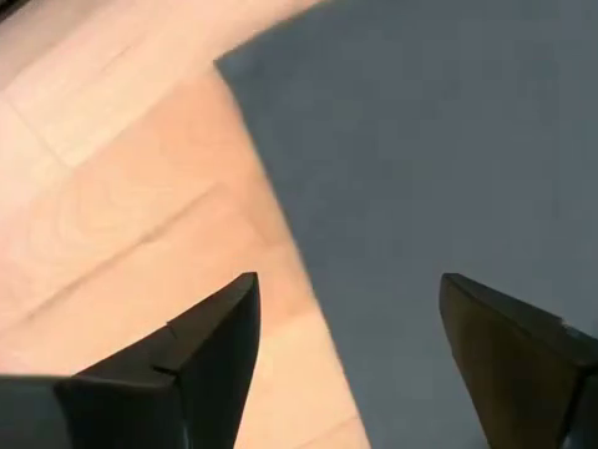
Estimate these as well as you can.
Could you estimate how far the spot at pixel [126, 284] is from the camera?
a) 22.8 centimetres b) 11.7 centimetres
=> a) 22.8 centimetres
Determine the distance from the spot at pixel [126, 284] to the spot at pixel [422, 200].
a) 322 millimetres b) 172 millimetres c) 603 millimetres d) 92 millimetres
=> b) 172 millimetres
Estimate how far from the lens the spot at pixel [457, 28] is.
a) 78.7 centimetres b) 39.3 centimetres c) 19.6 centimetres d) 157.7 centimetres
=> c) 19.6 centimetres
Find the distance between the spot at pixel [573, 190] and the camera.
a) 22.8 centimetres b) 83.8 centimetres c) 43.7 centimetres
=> a) 22.8 centimetres
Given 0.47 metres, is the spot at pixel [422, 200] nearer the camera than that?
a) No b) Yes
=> b) Yes
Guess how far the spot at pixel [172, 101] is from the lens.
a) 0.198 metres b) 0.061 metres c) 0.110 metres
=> a) 0.198 metres
